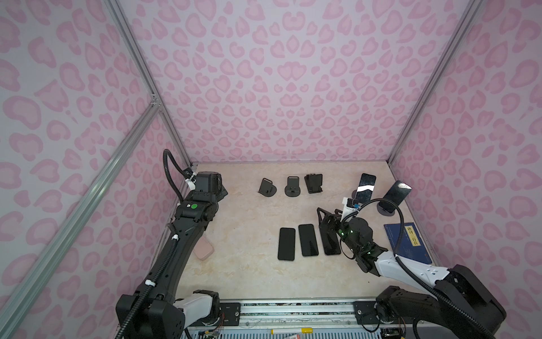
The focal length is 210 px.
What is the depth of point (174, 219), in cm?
102.4
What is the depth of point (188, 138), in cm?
112.8
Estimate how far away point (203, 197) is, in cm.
58.0
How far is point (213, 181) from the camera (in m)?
0.598
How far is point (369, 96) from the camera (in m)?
0.971
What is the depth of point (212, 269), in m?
0.855
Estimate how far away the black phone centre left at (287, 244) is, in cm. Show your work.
Edge pixels: (287, 227), (287, 261)
True size ≈ 14.5 cm
Size in the image = 261 - 227 = 34 px
Depth = focal length · true size / size in the image = 210 · 14.5 / 34 = 89.6 cm
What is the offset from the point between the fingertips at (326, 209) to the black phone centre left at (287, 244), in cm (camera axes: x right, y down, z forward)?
-15.7, 15.8, 5.9
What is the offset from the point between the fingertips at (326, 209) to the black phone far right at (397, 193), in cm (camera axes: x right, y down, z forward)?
33.4, -5.7, 8.9
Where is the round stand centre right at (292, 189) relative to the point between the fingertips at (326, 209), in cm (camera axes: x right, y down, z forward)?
-12.5, -7.1, 20.2
